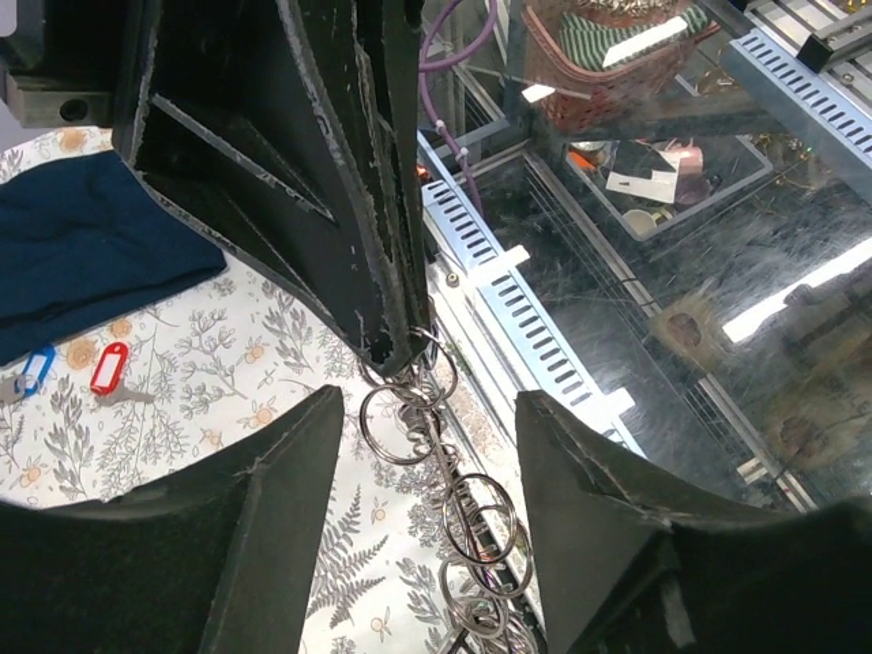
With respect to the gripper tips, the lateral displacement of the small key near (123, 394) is 26.5 centimeters left.
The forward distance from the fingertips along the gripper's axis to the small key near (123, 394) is 16.6 centimeters.
